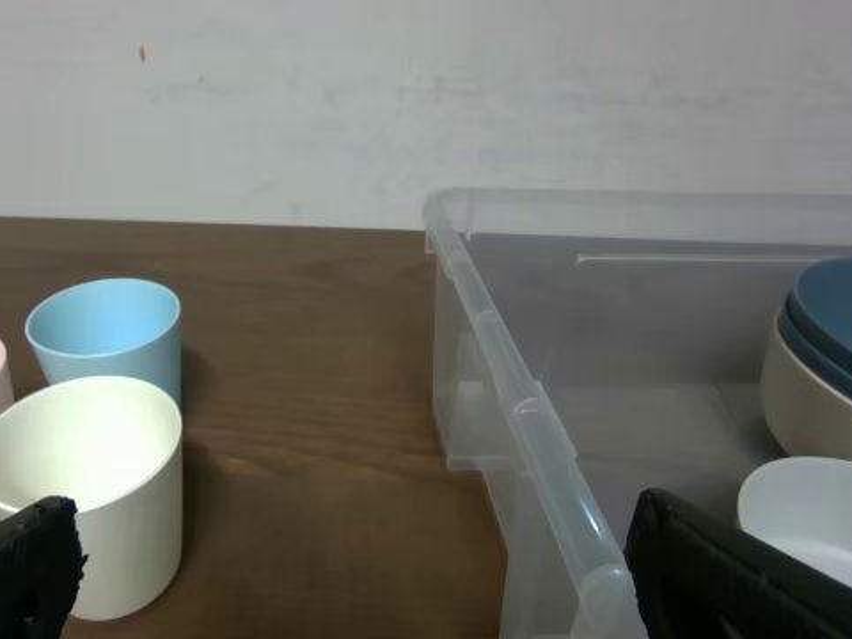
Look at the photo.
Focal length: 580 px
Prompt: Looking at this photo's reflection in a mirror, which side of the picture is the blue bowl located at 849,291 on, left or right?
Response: left

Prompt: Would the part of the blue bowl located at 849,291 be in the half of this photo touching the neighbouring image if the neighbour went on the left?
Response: no

